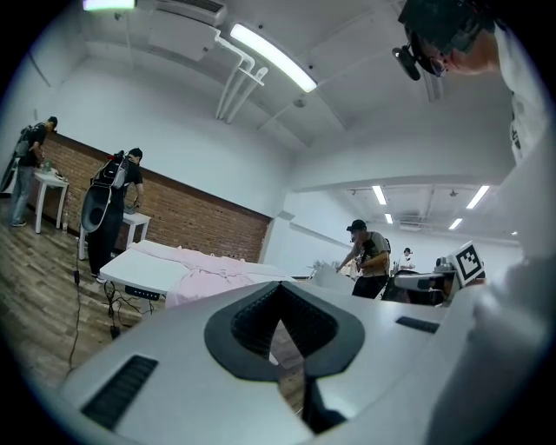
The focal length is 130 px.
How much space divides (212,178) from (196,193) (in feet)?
1.196

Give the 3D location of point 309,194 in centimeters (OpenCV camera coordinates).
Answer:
(83.4, -69.6, 342.7)

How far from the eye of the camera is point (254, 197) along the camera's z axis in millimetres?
2506

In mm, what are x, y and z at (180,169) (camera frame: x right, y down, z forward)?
(-1517, -779, 1686)

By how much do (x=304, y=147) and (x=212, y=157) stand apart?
6.335ft

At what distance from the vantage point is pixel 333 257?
180.12 inches

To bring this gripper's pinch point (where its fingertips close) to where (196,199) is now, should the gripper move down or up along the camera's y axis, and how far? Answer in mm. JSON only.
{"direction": "up", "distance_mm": 402}

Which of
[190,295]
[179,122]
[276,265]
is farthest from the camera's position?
[276,265]

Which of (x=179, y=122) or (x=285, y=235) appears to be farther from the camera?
(x=285, y=235)

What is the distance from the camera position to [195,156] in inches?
70.50

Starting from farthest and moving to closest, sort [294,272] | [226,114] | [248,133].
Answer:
[294,272], [248,133], [226,114]

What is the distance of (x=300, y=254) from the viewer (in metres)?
3.471

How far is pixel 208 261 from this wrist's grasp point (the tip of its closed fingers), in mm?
908

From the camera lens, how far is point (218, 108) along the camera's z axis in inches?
64.02

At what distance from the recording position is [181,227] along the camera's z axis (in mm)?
1869

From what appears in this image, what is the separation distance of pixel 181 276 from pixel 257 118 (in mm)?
2810

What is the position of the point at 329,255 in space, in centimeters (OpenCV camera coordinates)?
(180.9, 123.6, 439.5)

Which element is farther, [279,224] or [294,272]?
[294,272]

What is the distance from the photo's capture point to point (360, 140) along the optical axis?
5.774ft

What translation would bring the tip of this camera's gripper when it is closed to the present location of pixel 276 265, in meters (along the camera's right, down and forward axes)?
(-0.048, 0.953, 2.713)

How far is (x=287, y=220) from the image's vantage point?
292.4 centimetres

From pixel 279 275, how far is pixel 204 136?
2377mm

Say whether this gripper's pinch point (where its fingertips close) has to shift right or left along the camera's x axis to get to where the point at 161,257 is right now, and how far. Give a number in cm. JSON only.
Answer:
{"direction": "left", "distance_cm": 68.4}

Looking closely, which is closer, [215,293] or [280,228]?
[215,293]

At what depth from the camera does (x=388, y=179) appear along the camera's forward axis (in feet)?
4.641

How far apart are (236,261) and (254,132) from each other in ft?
8.106

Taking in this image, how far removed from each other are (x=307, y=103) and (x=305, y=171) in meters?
1.273
